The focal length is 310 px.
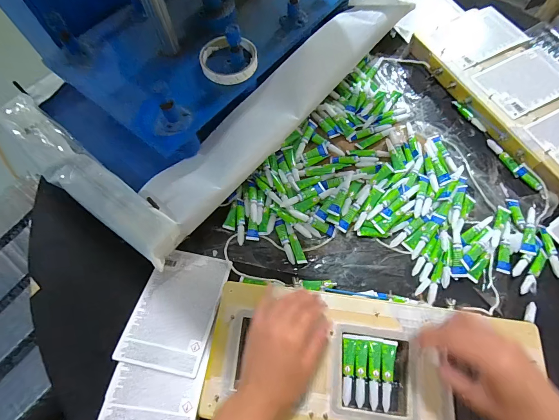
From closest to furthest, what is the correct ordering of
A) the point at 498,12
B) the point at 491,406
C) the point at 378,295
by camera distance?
1. the point at 491,406
2. the point at 378,295
3. the point at 498,12

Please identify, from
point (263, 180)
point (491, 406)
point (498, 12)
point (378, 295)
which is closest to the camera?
point (491, 406)

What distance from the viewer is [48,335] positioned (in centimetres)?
46.0

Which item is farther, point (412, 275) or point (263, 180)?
point (263, 180)

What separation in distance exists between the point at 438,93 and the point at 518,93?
132 millimetres

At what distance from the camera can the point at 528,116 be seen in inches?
21.71

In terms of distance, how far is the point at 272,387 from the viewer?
1.060ft

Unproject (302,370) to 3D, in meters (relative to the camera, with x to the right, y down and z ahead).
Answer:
(0.025, 0.172, 0.333)

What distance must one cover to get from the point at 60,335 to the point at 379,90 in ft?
2.24

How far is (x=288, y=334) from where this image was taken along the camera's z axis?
1.105 feet

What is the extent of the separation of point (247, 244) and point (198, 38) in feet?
1.16

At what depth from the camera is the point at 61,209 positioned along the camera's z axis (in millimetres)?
500

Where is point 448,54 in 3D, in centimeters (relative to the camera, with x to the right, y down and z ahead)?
(33.6, -30.8, 61.5)

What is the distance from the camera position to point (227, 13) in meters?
0.51

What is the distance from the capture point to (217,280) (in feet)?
1.54

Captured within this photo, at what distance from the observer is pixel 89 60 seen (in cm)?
48.1

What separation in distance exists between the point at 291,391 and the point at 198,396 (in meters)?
0.14

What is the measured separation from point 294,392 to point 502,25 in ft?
2.58

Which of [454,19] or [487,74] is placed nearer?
[487,74]

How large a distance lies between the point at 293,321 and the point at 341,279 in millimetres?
156

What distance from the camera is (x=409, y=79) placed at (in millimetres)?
646

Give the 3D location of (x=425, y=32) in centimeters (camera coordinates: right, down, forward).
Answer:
(31.5, -38.3, 67.0)

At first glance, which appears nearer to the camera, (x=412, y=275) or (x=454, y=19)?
(x=412, y=275)
